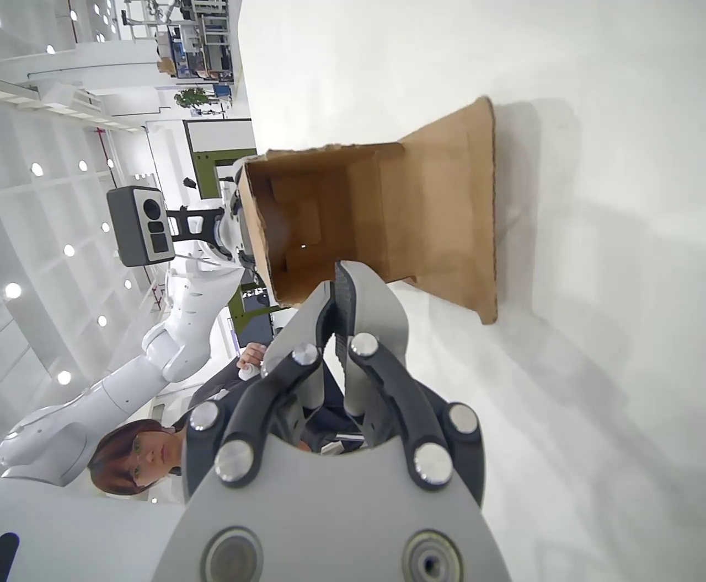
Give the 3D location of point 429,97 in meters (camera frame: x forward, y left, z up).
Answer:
(0.106, -0.034, 0.073)

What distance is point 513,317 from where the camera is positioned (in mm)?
92

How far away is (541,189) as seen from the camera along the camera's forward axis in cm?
7.4

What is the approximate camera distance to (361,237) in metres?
0.171

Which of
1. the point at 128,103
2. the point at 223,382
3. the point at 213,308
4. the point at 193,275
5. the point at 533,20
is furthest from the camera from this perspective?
the point at 128,103

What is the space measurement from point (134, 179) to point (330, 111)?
21.535 ft

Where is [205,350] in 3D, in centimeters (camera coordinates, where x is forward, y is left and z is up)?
(48.0, 26.8, -14.2)

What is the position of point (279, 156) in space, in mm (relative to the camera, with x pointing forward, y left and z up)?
(129, 34, 58)

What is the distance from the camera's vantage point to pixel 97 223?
4432 mm

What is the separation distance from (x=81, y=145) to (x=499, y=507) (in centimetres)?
657.5

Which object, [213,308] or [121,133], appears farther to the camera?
[121,133]

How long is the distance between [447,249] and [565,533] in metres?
0.121

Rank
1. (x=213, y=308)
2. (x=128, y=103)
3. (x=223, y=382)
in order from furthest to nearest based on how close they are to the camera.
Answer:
(x=128, y=103), (x=223, y=382), (x=213, y=308)

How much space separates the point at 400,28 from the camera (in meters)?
0.112

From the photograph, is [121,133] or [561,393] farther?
[121,133]

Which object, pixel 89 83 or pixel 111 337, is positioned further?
pixel 111 337

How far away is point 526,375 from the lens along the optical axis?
3.60 inches

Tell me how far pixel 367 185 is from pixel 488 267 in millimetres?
88

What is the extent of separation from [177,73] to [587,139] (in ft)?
16.770

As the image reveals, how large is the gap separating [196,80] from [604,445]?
5.080 metres

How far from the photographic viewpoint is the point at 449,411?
69mm

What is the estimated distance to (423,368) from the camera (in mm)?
161

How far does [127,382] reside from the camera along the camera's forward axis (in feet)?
1.453
